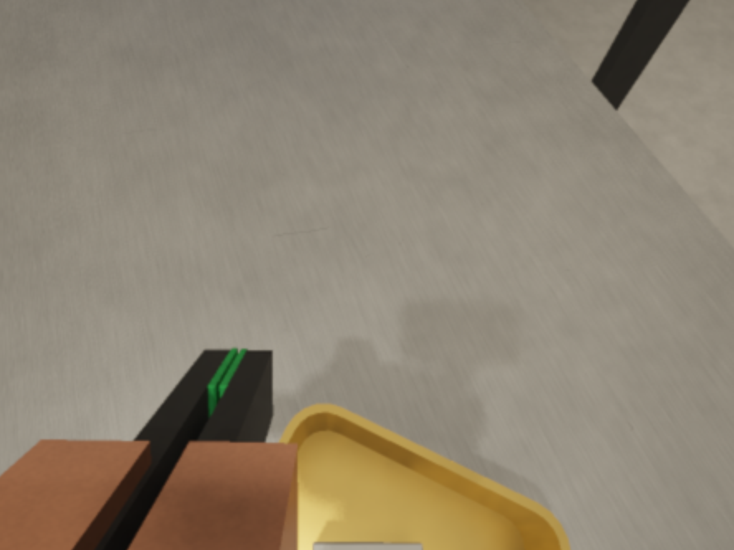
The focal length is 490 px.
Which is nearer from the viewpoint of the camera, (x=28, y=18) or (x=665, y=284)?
(x=665, y=284)

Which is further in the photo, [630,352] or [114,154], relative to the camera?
[114,154]

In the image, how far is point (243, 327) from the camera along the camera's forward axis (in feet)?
1.077

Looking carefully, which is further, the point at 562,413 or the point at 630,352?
the point at 630,352

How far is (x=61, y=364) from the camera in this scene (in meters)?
0.309

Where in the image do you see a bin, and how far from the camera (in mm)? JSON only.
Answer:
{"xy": [419, 506], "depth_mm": 281}

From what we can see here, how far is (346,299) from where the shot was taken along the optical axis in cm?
34.2

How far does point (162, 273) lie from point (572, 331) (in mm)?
289

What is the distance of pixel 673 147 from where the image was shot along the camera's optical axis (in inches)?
57.87

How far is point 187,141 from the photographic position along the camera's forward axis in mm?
402

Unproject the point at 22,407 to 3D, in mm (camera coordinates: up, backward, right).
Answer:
(-82, -295, -214)

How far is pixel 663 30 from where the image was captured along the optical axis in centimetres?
113.2

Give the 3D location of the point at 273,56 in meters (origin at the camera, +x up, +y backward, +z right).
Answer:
(0.205, -0.456, -0.088)

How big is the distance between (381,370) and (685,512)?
0.191 m

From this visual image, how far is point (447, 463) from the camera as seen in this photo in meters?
0.245

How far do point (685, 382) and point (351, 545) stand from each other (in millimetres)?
241

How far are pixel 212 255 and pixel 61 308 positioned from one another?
0.349 ft

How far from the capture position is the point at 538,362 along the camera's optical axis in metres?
0.329
